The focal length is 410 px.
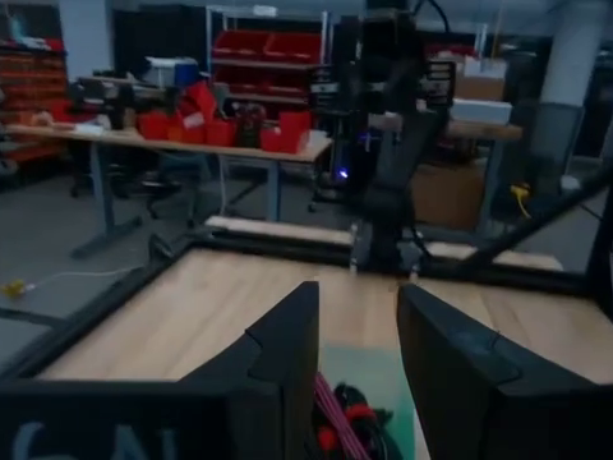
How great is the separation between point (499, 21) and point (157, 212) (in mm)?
3654

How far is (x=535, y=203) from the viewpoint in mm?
2522

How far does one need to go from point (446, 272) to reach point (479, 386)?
70.0 centimetres

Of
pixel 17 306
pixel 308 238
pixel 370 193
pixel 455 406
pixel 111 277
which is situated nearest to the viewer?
pixel 455 406

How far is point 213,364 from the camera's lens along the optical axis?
0.212ft

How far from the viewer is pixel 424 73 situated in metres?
0.488

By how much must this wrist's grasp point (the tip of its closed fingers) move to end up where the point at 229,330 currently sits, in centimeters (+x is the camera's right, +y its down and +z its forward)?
(-11.8, 11.4, 44.8)

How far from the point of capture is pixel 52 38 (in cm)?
435.6

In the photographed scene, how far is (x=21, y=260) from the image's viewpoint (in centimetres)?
259.6

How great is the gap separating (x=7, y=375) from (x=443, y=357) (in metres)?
0.510

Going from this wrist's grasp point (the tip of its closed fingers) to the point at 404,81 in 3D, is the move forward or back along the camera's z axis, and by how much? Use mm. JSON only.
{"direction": "forward", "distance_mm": 362}

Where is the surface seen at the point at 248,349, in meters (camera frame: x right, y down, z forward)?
(-0.010, 0.020, 0.069)

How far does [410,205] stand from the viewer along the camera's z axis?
0.713m

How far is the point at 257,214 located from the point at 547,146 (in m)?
2.179

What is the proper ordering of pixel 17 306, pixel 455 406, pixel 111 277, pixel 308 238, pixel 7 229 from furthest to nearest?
pixel 7 229 > pixel 111 277 > pixel 17 306 > pixel 308 238 > pixel 455 406

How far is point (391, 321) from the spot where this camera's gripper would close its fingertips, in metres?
0.508

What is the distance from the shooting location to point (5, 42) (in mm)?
3827

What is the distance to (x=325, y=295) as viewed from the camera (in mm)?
654

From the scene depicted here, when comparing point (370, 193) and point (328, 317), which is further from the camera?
point (370, 193)

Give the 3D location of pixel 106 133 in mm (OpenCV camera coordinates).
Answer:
(-1162, -562, 2468)

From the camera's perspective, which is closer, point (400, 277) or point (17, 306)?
point (400, 277)

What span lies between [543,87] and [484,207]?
7.942ft

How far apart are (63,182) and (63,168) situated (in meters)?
0.319

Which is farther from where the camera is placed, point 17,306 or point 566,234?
point 566,234

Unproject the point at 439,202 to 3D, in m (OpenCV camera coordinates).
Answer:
(0.811, -0.166, 2.472)

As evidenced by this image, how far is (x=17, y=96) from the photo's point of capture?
3908 millimetres

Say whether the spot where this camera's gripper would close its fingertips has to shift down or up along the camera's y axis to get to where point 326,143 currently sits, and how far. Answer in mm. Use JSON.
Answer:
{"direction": "up", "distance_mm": 524}
